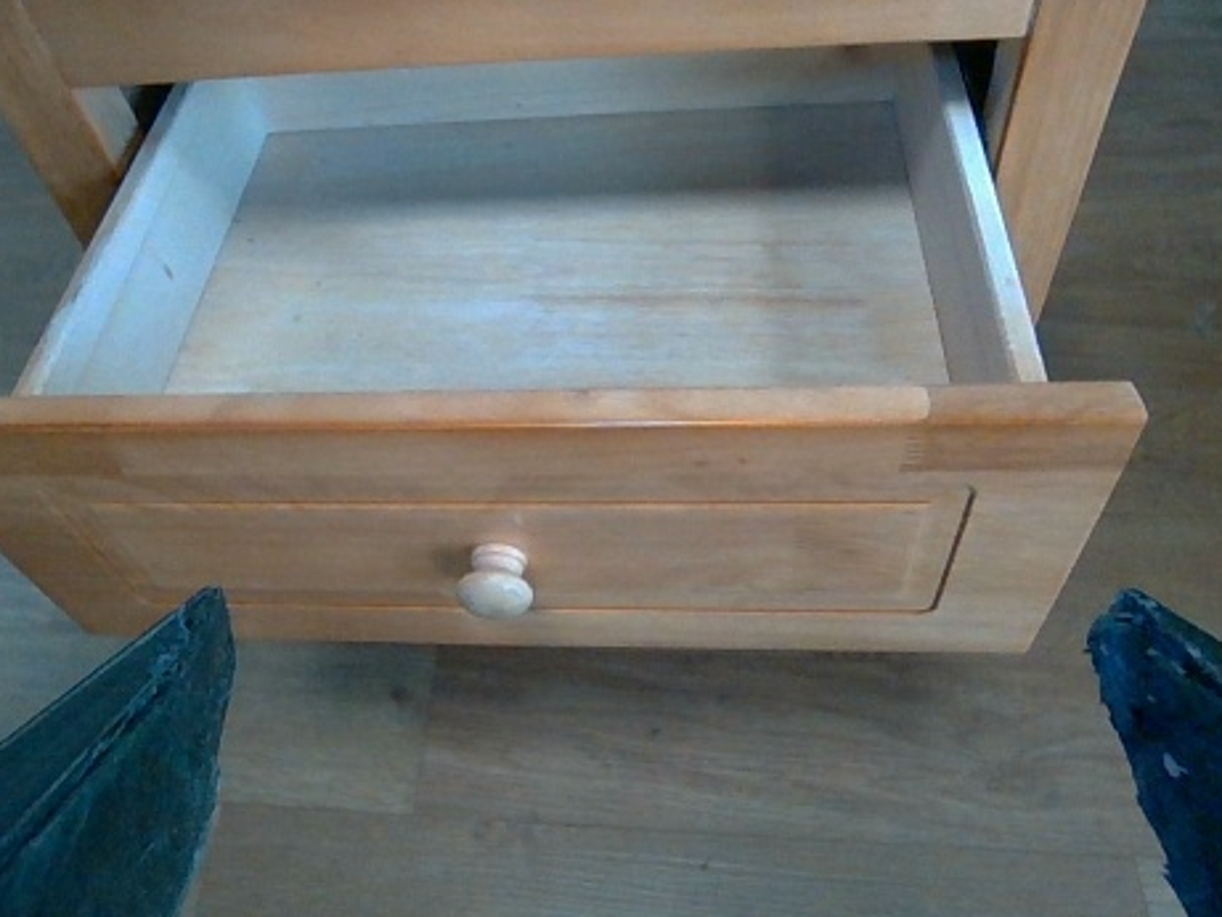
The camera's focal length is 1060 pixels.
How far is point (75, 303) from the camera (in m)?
0.397
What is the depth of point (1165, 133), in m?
0.909
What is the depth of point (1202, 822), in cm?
8.4
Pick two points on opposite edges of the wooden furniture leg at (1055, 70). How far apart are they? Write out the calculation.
True size ≈ 4.1 cm
Endpoints: (1008, 55), (1111, 89)
Apparent size = √((1111 - 1008)² + (89 - 55)²) = 108 px
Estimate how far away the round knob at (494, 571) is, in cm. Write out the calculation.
True size ≈ 2.4 cm
Endpoints: (494, 544), (494, 618)
Apparent size = 618 - 544 = 74 px
Depth = focal length · true size / apparent size = 1060 · 2.4 / 74 = 34.4 cm
